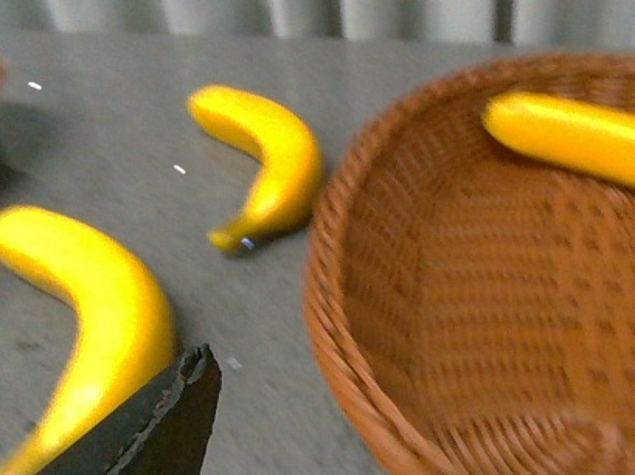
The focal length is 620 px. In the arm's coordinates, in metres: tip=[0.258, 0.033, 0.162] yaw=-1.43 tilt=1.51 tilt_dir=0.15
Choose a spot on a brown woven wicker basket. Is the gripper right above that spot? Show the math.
Brown woven wicker basket: pixel (519, 359)
Where the gripper would land: below the image
Gap right in the image ~ 0.038 m
Gap up in the image ~ 0.125 m
Image right, in the arm's axes = (cos(yaw), sin(yaw)) = (cos(-1.43), sin(-1.43)) = (0.140, -0.990)
Image up, in the arm's axes = (-sin(yaw), cos(yaw)) = (0.990, 0.140)
Move = gap right * image right + gap up * image up = 0.038 * (0.140, -0.990) + 0.125 * (0.990, 0.140) = (0.129, -0.020) m
New position = tip + move = (0.258, 0.033) + (0.129, -0.020) = (0.387, 0.013) m
Length of the move = sqrt(0.129**2 + (-0.020)**2) = 0.131 m
Lined up (within 0.02 m)? 0.131 >= 0.02, so no
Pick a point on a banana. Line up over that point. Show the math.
Banana: pixel (126, 342)
Where the gripper would land: below the image
Gap right in the image ~ -0.129 m
Gap up in the image ~ 0.116 m
Image right, in the arm's axes = (cos(yaw), sin(yaw)) = (cos(-1.43), sin(-1.43)) = (0.140, -0.990)
Image up, in the arm's axes = (-sin(yaw), cos(yaw)) = (0.990, 0.140)
Move = gap right * image right + gap up * image up = -0.129 * (0.140, -0.990) + 0.116 * (0.990, 0.140) = (0.097, 0.144) m
New position = tip + move = (0.258, 0.033) + (0.097, 0.144) = (0.355, 0.177) m
Length of the move = sqrt(0.097**2 + 0.144**2) = 0.174 m
Lined up to begin with (within 0.02 m)? 0.174 >= 0.02, so no
